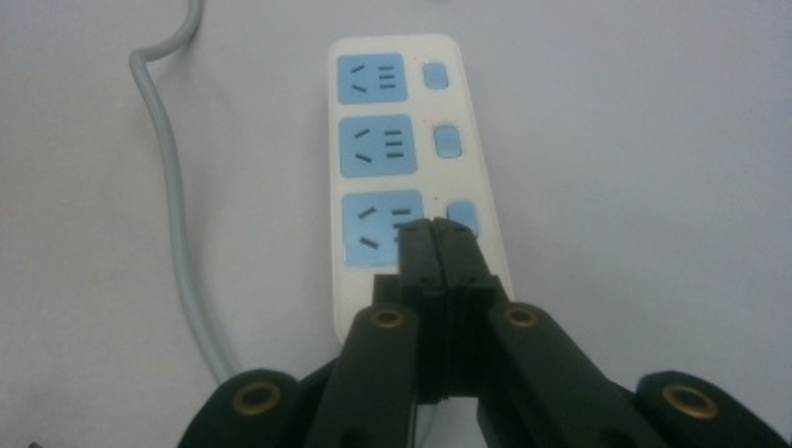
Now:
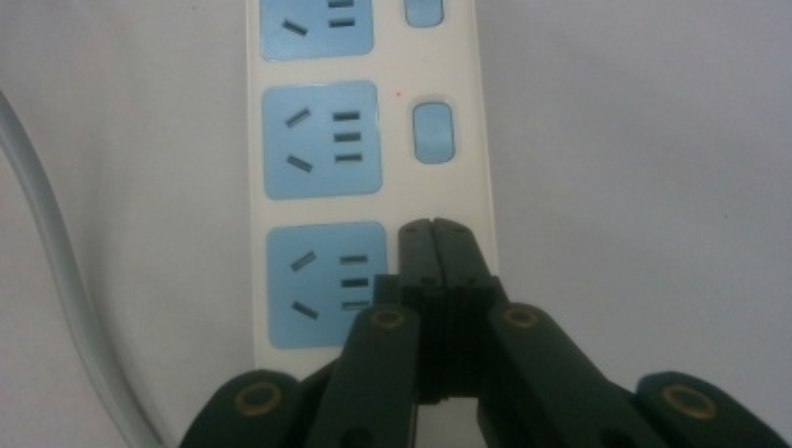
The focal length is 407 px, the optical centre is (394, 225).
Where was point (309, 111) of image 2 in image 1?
[369, 130]
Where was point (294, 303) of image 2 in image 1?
[361, 238]
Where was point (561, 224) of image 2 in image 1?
[535, 215]
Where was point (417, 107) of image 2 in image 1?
[436, 128]
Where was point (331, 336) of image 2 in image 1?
[386, 260]
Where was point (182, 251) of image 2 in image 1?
[263, 235]
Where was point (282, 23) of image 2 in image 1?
[351, 86]
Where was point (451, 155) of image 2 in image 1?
[459, 154]
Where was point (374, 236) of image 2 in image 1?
[414, 198]
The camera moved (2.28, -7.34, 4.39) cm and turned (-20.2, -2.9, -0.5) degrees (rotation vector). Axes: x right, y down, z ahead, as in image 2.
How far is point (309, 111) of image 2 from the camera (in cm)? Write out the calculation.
Same point in image 1: (369, 130)
Lens distortion: small
With the camera's turn undone = (369, 130) rotated by (20.2, 2.9, 0.5) degrees = (389, -43)
Disparity in y = -43 - 111 = -154 px
Pixels from centre = -43 - 225 = -268 px
Depth = (focal length * move down - pixels from centre * move ahead) / disparity = (407 * (-7.34) - (-268) * 4.39) / (-154) = (-2987.38 - (-1176.52)) / (-154) = -1810.86 / (-154) = 11.8 cm
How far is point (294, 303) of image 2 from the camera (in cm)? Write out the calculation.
Same point in image 1: (361, 238)
Lens distortion: small
With the camera's turn undone = (361, 238) rotated by (20.2, 2.9, 0.5) degrees = (381, 90)
Disparity in y = 90 - 303 = -213 px
Pixels from centre = 90 - 225 = -135 px
Depth = (focal length * move down - pixels from centre * move ahead) / disparity = (407 * (-7.34) - (-135) * 4.39) / (-213) = (-2987.38 - (-592.65)) / (-213) = -2394.73 / (-213) = 11.2 cm
